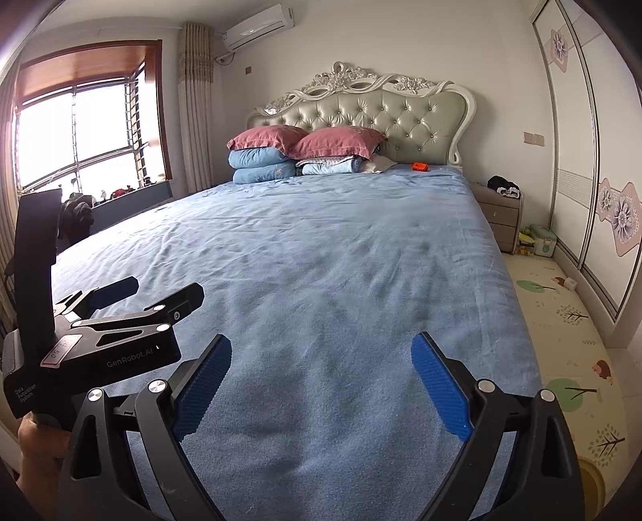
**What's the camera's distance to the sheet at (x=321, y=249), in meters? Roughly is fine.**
0.41 meters, roughly.

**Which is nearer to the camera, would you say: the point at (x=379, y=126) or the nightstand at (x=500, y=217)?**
It's the nightstand at (x=500, y=217).

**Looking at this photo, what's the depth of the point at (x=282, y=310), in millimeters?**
Depth: 265 millimeters.

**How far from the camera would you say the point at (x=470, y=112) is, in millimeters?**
I'd estimate 1278 millimeters.

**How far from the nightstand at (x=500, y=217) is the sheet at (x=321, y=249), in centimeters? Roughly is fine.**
It's about 154 centimeters.

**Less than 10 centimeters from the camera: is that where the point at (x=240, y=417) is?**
no

